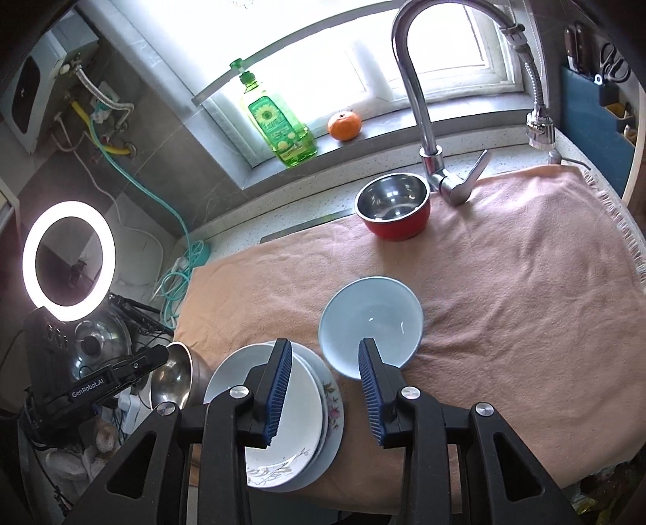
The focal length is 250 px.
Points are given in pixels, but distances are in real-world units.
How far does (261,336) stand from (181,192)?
49.9 centimetres

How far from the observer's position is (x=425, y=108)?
259mm

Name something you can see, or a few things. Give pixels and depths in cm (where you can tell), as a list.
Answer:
- tap [420, 101]: 25.0 cm
- orange [344, 125]: 44.5 cm
- plates [238, 376]
- pale blue bowl [372, 311]: 27.8 cm
- green soap bottle [279, 125]: 43.5 cm
- ring light [67, 259]

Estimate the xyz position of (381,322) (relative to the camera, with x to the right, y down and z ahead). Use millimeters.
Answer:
(64, 47, 272)

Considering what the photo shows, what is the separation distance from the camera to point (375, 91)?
1.482ft

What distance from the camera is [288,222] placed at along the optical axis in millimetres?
563

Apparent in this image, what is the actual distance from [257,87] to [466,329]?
0.538 m

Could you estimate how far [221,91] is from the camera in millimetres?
453

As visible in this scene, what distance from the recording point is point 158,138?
434mm

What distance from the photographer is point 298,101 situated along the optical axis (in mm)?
508

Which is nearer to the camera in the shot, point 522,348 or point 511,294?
point 522,348

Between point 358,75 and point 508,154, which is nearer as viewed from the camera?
point 508,154

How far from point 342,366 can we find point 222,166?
0.537m

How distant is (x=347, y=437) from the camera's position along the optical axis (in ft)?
0.789

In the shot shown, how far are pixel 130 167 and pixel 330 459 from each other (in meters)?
0.802

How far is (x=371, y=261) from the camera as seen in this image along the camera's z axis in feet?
1.157

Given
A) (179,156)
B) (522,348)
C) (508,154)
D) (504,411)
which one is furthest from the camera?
(179,156)

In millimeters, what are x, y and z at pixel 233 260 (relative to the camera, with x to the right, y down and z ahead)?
(-200, -44, 523)
